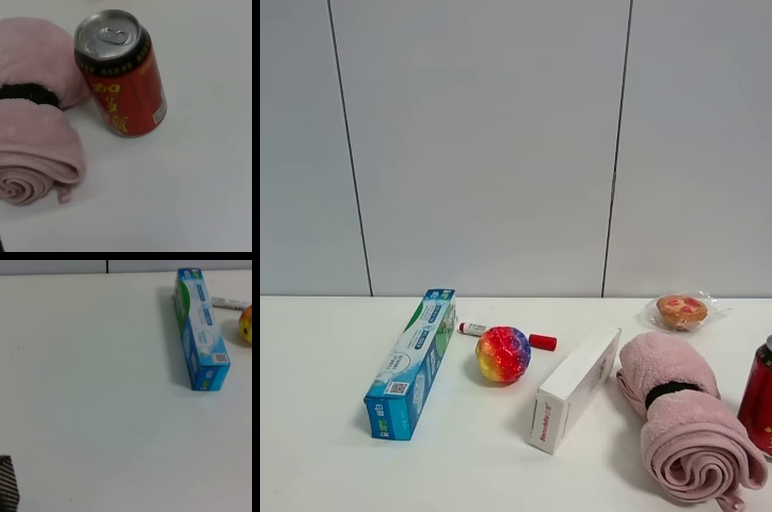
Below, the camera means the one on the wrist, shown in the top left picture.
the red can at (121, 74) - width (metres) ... 0.055
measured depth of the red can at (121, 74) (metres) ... 0.318
